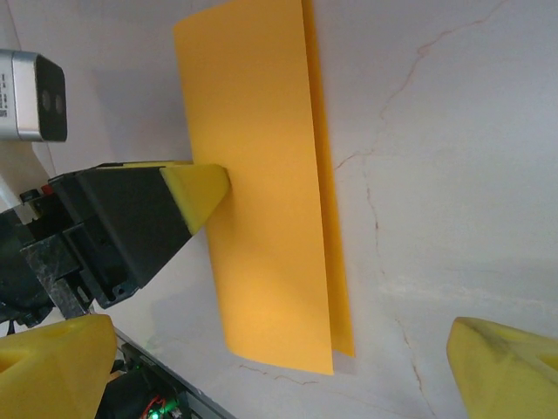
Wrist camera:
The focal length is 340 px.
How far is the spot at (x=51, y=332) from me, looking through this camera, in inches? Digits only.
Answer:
3.1
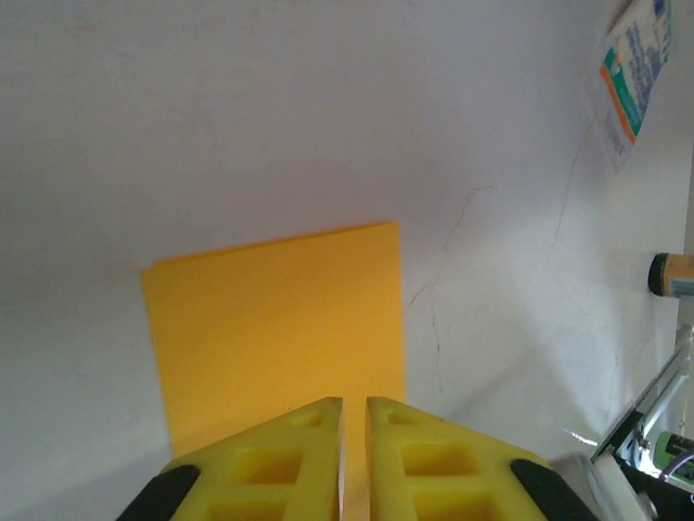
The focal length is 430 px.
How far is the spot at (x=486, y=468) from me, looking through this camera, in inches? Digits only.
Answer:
2.5
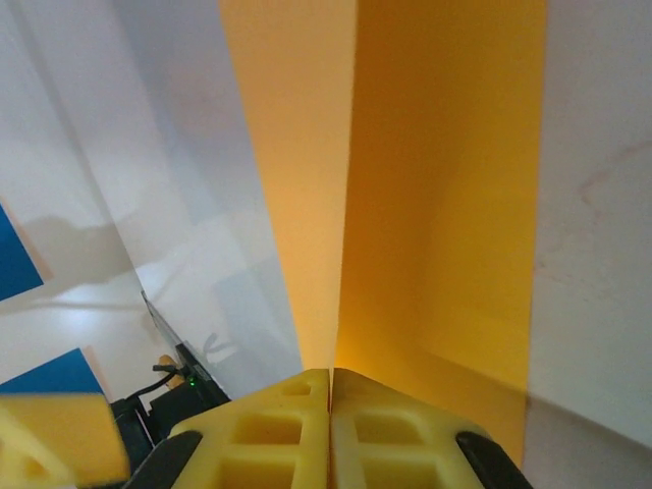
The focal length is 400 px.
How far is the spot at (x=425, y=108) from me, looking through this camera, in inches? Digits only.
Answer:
3.1
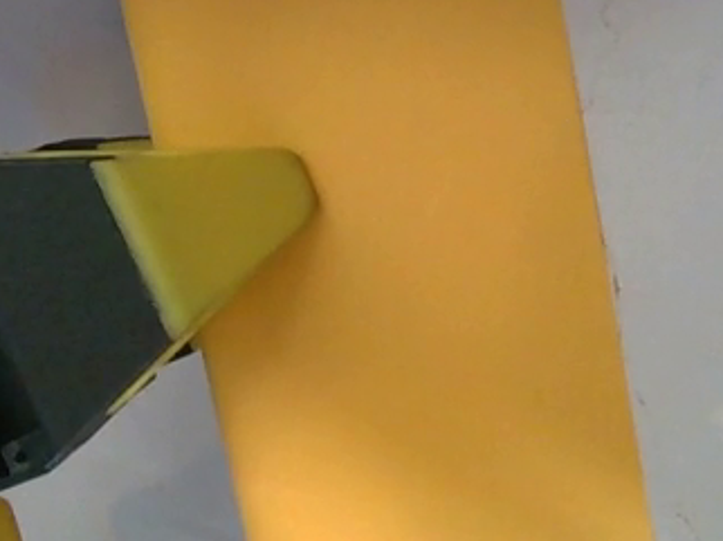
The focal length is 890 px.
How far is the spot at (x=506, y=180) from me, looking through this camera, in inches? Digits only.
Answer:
6.7
